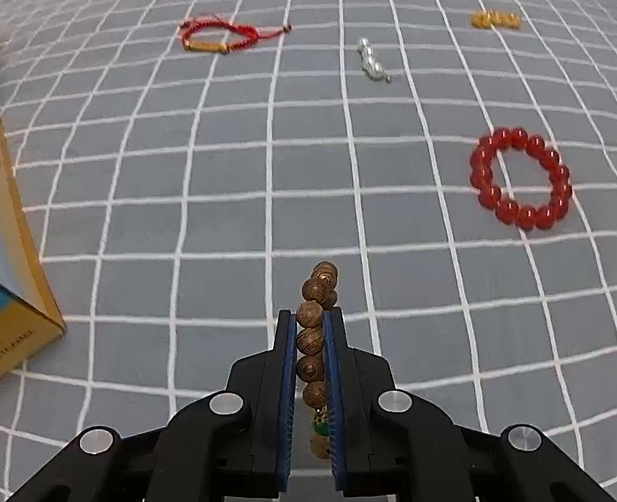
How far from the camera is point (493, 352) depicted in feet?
0.625

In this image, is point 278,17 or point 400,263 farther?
point 278,17

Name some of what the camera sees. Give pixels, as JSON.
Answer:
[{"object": "wooden bracelet", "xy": [315, 323]}]

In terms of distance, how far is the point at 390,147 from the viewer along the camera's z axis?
25.0 centimetres

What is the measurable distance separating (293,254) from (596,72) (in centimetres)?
33.2

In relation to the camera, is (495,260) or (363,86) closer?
(495,260)

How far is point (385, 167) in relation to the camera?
9.56 inches

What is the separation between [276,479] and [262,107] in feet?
0.808

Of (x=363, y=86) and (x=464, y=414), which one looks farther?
(x=363, y=86)

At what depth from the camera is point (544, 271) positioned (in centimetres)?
21.1

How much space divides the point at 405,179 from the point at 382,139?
0.107 ft

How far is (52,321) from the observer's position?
19.2 cm

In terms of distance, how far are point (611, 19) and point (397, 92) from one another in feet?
1.215

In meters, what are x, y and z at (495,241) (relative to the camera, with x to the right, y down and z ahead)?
(0.107, -0.005, 0.221)

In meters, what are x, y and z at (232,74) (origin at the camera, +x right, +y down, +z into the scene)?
(-0.057, -0.131, 0.289)

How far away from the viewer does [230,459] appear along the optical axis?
6.6 cm

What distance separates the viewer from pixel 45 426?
176 millimetres

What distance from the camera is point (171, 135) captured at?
25.8cm
